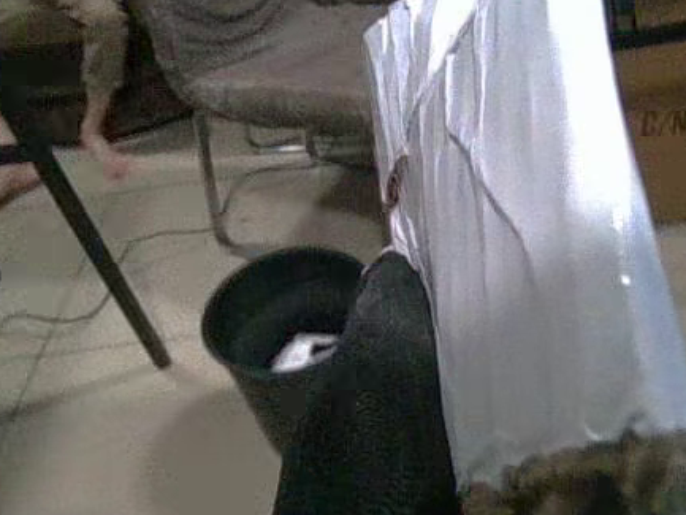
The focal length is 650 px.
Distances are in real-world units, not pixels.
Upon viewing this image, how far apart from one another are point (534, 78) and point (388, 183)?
0.172 ft

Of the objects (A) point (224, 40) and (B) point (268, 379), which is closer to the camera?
(B) point (268, 379)

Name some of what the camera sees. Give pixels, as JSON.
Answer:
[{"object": "bin", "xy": [303, 349]}]

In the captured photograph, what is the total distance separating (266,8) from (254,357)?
2.131ft

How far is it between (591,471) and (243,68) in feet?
3.690

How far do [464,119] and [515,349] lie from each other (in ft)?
0.083

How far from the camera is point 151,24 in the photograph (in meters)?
1.070

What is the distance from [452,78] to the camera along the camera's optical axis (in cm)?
7.6

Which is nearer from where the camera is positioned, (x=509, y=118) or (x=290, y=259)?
(x=509, y=118)

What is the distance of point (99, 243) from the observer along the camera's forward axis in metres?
0.993

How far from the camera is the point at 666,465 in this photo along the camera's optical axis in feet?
0.156

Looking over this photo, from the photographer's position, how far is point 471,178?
2.54 inches

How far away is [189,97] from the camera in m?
1.132

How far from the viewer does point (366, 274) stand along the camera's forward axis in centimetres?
9.1

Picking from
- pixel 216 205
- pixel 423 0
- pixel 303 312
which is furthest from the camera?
pixel 216 205

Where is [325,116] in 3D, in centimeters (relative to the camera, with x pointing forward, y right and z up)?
(98.8, -2.6, 21.7)

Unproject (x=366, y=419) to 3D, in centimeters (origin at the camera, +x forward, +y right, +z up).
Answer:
(6.2, 0.2, -1.5)

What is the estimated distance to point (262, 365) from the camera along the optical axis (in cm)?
103.3
